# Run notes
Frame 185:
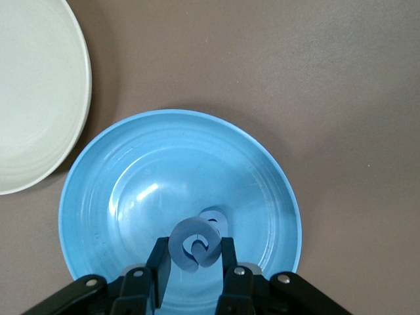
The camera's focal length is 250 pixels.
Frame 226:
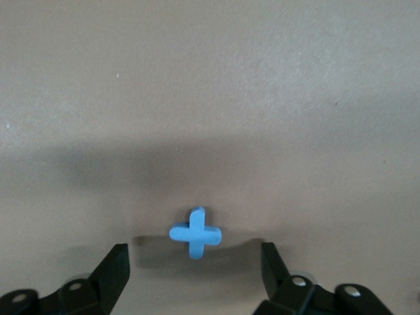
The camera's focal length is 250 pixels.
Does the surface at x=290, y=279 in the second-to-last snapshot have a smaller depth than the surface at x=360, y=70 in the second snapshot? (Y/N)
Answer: Y
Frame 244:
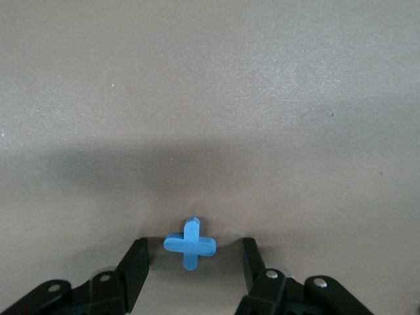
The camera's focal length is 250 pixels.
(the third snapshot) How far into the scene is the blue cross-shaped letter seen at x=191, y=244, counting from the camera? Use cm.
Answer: around 14.2 centimetres
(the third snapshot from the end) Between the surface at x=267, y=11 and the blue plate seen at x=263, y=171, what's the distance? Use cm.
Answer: around 12.5 centimetres
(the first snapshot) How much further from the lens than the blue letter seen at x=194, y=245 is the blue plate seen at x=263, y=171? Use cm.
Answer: around 5.3 centimetres
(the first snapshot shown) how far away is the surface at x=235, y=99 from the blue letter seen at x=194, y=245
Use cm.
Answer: around 12.0 centimetres
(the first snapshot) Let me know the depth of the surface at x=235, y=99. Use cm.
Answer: around 20.9 centimetres
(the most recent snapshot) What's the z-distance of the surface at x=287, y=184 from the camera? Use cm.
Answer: around 14.6 centimetres
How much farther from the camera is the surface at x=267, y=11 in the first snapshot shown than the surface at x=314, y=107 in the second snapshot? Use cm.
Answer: 5.5 centimetres
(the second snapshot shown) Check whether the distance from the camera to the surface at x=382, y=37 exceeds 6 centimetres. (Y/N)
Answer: Y
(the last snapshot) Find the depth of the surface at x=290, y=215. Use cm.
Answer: around 14.9 centimetres
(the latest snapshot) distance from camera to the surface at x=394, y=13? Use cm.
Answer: around 13.3 centimetres
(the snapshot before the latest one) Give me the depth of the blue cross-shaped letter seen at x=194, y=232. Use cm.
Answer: around 14.5 centimetres
